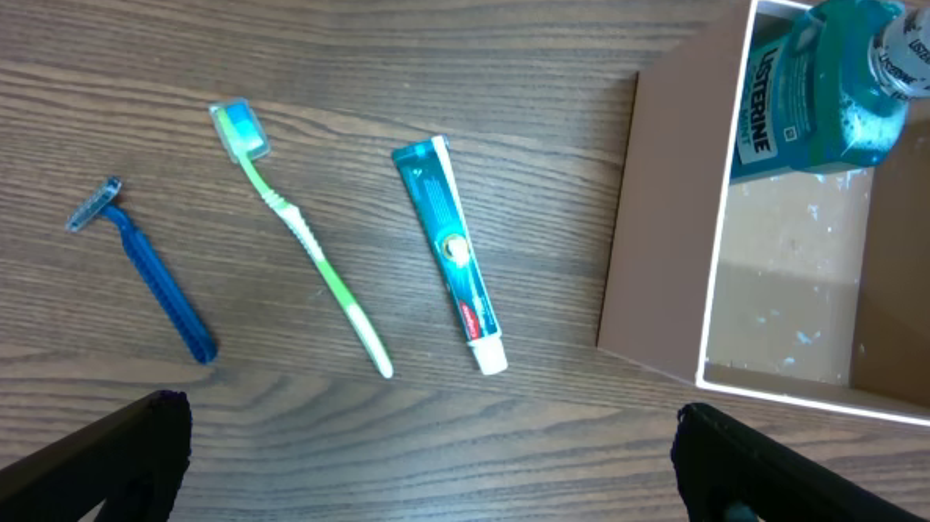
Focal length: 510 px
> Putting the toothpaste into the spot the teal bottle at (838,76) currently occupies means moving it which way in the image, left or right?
right
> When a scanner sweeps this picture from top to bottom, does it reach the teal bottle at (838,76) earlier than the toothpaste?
yes
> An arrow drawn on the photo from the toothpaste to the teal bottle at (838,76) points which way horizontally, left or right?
right
